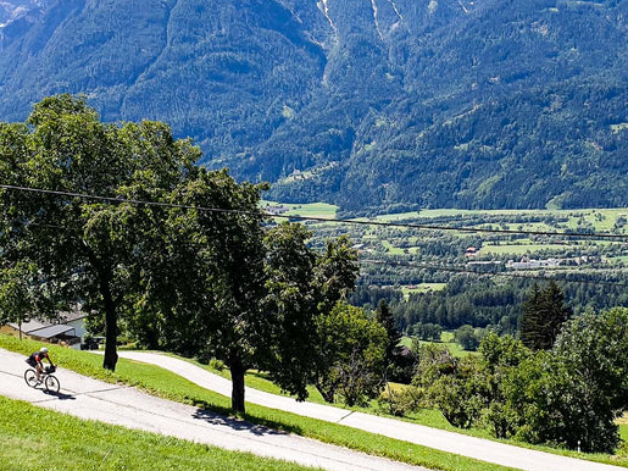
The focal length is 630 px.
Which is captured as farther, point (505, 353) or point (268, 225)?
point (505, 353)

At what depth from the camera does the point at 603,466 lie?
2702 centimetres

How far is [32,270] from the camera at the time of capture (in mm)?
32517

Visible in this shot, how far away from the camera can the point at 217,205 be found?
89.9ft

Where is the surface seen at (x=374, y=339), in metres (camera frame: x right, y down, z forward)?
(6.78, 11.56, 68.32)

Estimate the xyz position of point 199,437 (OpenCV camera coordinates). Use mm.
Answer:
(-4184, 7497, 23315)

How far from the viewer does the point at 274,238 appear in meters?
28.0

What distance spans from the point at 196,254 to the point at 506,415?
3509cm

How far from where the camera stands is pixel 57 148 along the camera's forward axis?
3208 cm

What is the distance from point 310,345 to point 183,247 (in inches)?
279

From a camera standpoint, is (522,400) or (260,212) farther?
(522,400)

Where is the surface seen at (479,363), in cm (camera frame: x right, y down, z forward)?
(1776, 1371, 6561)

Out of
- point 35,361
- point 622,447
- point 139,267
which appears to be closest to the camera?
point 35,361

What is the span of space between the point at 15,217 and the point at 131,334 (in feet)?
122

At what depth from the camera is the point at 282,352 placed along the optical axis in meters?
27.8

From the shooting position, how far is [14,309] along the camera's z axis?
32435mm

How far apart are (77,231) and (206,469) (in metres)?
19.7

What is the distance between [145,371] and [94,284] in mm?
9041

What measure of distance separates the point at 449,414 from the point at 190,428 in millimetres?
43127

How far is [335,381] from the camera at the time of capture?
62211 mm

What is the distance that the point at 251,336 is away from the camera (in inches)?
1067

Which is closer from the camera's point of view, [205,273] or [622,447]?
[205,273]

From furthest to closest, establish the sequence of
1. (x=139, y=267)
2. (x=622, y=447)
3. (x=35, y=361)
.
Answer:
(x=622, y=447) → (x=139, y=267) → (x=35, y=361)
